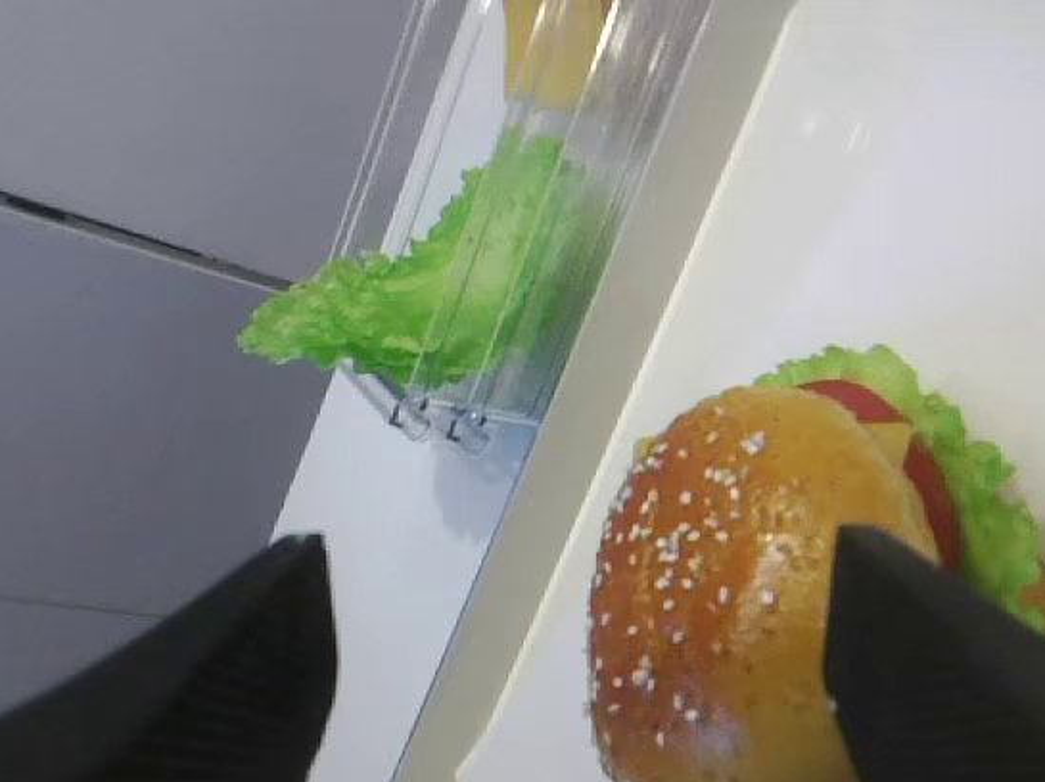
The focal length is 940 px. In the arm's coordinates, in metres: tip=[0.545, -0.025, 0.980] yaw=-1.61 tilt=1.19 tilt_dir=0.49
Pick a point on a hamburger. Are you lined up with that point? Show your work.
Hamburger: pixel (796, 654)
Going straight down, the gripper lands at: (825, 697)
Gap right in the image: about -0.002 m
Gap up in the image: about 0.007 m
Image right, in the arm's axes = (cos(yaw), sin(yaw)) = (cos(-1.61), sin(-1.61)) = (-0.039, -0.999)
Image up, in the arm's axes = (-sin(yaw), cos(yaw)) = (0.999, -0.039)
Move = gap right * image right + gap up * image up = -0.002 * (-0.039, -0.999) + 0.007 * (0.999, -0.039) = (0.007, 0.002) m
Goal = tip + move = (0.545, -0.025) + (0.007, 0.002) = (0.552, -0.023) m
Distance to move = sqrt(0.007^2 + 0.002^2) = 0.007 m
Lined up (within 0.02 m)? 0.007 < 0.02, so yes
